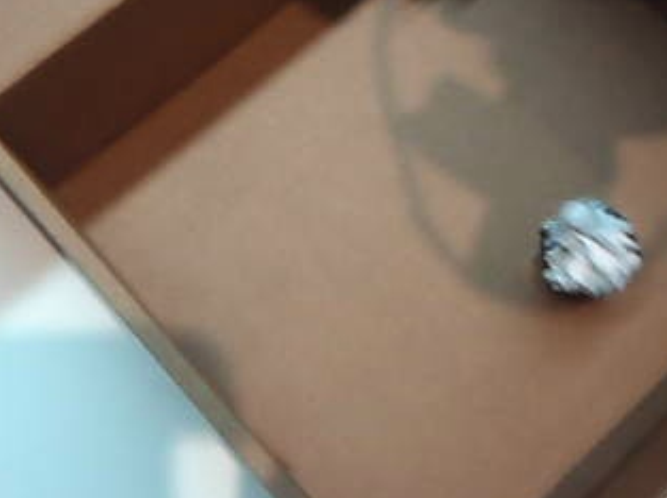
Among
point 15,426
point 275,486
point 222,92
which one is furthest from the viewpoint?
point 222,92

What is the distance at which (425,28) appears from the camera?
12.93 inches

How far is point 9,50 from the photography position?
259 millimetres

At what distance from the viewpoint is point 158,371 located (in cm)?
29.8

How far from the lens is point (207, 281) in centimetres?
30.5

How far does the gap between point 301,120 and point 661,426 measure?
14.4 cm

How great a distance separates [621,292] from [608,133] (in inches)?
2.11

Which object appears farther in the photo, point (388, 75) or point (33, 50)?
point (388, 75)

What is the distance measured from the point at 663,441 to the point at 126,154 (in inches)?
7.24

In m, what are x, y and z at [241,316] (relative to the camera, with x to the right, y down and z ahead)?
(-0.029, 0.021, 0.302)

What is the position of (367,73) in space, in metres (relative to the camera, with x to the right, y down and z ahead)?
(0.012, -0.059, 0.324)

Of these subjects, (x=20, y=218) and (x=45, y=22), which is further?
(x=20, y=218)

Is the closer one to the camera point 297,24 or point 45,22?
point 45,22

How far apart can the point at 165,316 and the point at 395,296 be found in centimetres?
7.2

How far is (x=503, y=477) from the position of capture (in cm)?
28.9

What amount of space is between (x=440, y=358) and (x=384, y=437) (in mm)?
29

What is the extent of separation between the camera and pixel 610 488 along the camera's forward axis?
276mm

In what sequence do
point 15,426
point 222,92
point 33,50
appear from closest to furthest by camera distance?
point 33,50, point 15,426, point 222,92

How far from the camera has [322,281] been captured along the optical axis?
305 mm

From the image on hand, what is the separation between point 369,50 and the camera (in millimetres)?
326

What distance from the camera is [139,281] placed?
0.999 ft

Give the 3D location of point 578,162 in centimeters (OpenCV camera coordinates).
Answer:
(8.0, -2.8, 31.6)

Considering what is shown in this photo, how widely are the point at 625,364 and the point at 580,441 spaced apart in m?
0.03
